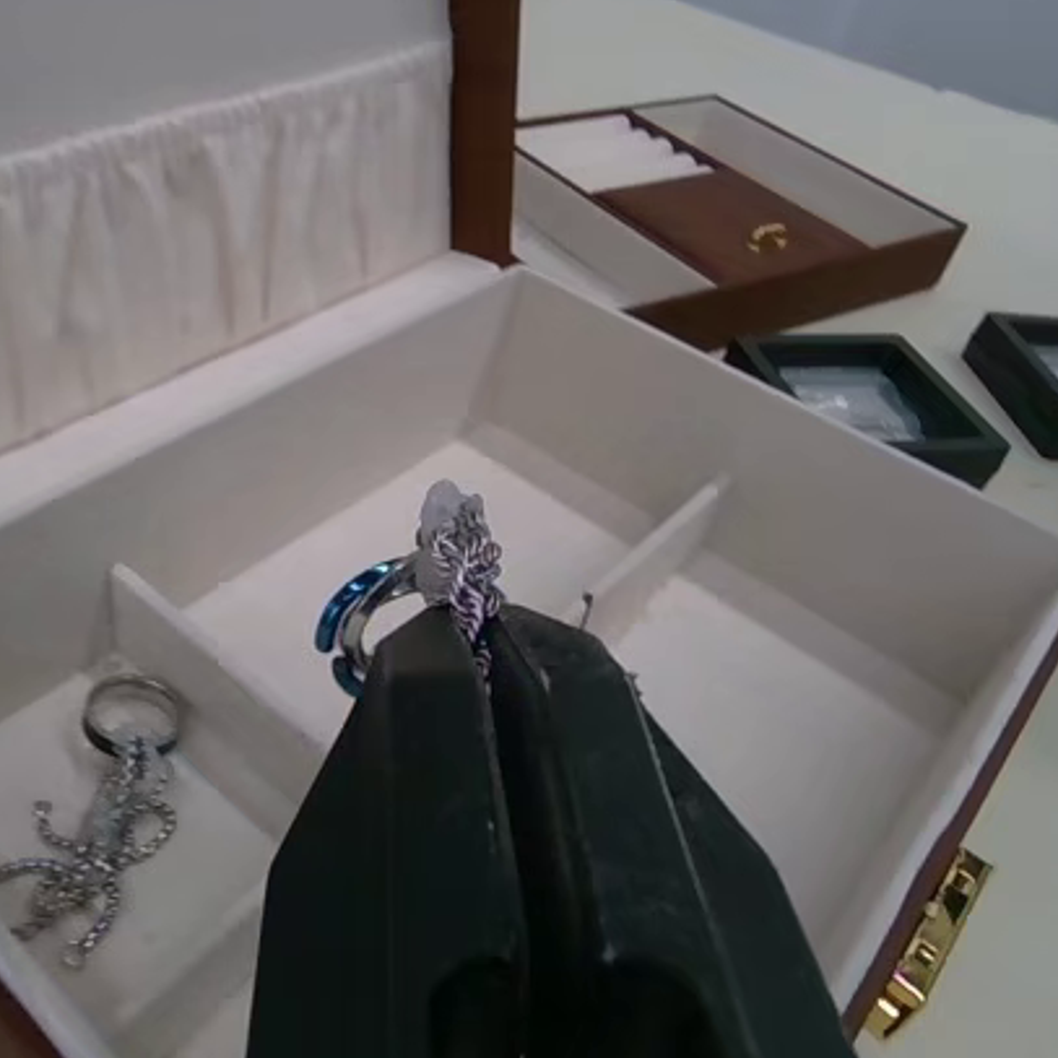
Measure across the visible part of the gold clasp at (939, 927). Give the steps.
Actual size ≈ 3.5 cm
Edges: (882, 1039), (977, 857)
Size in pixels = sqrt((977 - 882)^2 + (1039 - 857)^2) = 205 px
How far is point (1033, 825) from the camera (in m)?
0.238
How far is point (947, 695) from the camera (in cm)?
25.6
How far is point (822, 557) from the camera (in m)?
0.266
